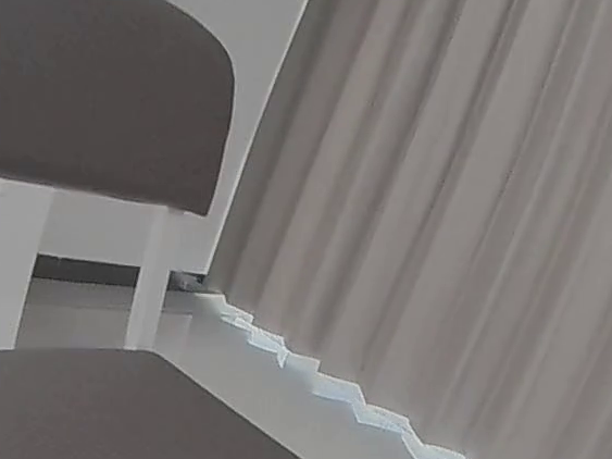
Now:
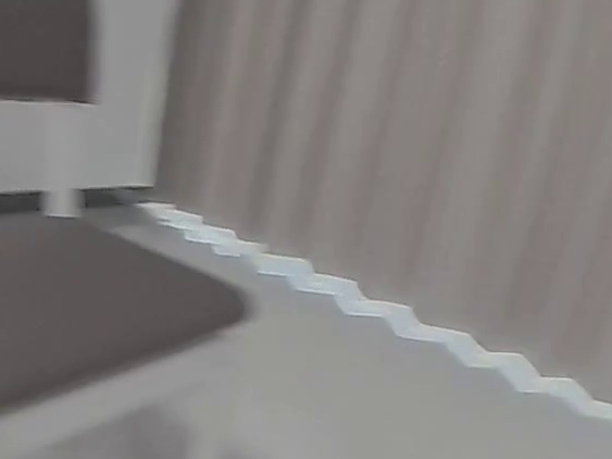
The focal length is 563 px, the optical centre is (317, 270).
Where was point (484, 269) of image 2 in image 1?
[568, 435]
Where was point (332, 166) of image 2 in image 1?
[417, 295]
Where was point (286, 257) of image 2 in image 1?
[341, 380]
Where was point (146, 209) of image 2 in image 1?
[204, 302]
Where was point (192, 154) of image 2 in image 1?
[263, 254]
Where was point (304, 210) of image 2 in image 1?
[378, 335]
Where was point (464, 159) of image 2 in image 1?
[566, 313]
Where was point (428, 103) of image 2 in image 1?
[534, 246]
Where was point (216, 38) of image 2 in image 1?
[312, 135]
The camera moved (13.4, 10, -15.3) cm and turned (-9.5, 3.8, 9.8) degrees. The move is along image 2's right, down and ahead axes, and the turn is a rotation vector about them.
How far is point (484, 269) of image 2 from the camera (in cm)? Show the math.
Match in image 1: (568, 435)
Lens distortion: too large to triangulate
Estimated depth ≈ 172.6 cm
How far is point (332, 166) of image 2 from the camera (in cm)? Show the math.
Match in image 1: (417, 295)
Lens distortion: small
With the camera's turn undone = (417, 295) rotated by (9.5, -3.8, -9.8) degrees = (374, 188)
Disparity in x = 374 - 332 = 42 px
Pixels from centre = 374 - 317 = 57 px
Depth = (focal length × move right - pixels from centre × move ahead) / disparity = (563 × 13.4 - 57 × (-15.3)) / 42 = (7544.2 - (-872.1)) / 42 = 8416.3 / 42 = 200.4 cm
